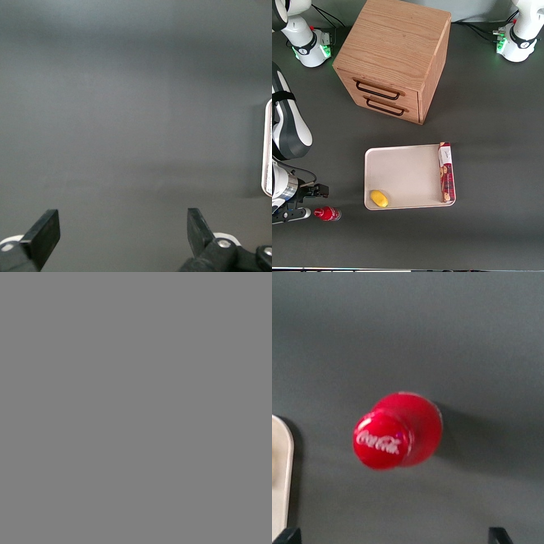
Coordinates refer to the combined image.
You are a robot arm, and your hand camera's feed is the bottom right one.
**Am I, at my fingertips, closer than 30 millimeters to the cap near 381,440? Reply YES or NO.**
NO.

